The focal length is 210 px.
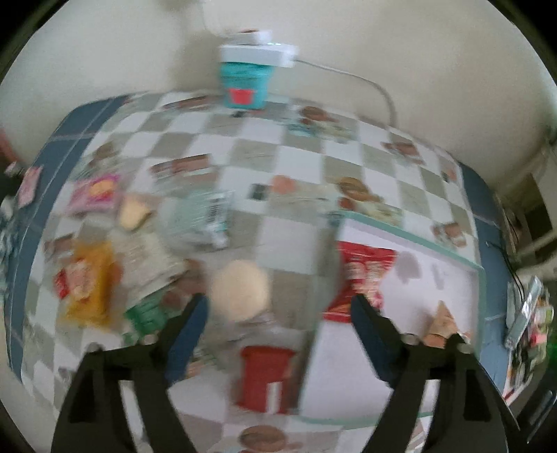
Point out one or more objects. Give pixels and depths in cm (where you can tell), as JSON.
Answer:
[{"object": "yellow bag", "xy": [91, 282]}, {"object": "red box", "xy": [266, 376], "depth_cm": 16.2}, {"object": "round beige bun packet", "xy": [242, 288], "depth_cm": 17.8}, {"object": "tray", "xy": [480, 275]}, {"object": "clear green packet", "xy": [202, 218]}, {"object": "pink packet", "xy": [96, 193], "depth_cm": 19.8}]

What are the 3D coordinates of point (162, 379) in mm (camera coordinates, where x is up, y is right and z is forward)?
(-46, -38, 51)

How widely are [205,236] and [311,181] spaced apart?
6.11 inches

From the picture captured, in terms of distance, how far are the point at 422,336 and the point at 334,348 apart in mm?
130

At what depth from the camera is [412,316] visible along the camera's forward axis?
22.0cm

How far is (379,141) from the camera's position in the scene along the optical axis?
0.332 metres

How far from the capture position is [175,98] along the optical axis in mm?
324

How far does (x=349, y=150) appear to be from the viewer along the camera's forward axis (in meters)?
0.312

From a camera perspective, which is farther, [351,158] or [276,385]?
[351,158]

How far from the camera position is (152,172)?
25.5 cm

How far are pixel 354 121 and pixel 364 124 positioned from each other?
0.020 m

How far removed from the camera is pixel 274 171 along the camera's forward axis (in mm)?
275

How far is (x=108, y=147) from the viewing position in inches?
10.45

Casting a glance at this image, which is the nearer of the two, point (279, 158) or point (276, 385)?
point (276, 385)

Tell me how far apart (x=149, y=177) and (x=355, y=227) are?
0.927 feet

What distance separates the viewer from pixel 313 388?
0.181 metres

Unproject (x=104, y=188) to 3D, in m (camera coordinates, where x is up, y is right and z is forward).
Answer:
(0.066, -0.224, 0.205)

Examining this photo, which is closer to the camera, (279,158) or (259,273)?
(259,273)
